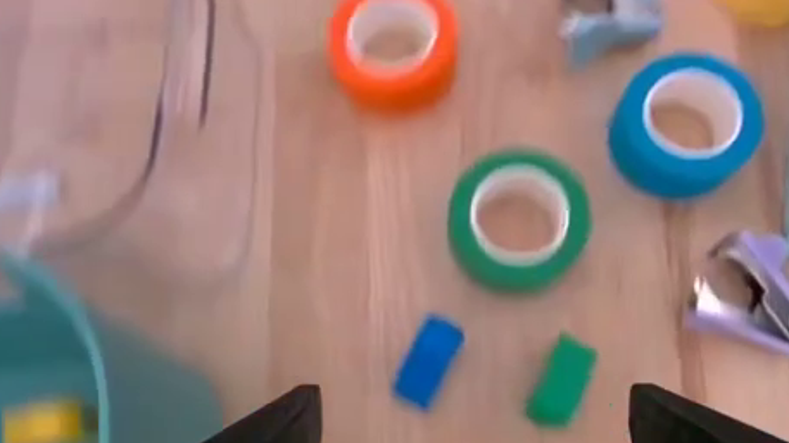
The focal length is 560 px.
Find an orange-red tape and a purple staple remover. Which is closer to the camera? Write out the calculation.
Orange-red tape: at (394, 43), depth ~ 26.4 cm
Purple staple remover: at (748, 292), depth ~ 23.9 cm
Depths: 23.9 < 26.4
Closer: purple staple remover
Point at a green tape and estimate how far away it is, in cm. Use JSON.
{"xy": [518, 221], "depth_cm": 26.1}
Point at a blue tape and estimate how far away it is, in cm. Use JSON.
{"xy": [684, 123], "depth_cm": 26.0}
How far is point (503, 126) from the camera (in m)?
0.272
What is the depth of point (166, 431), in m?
0.251
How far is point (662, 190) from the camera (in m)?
0.253
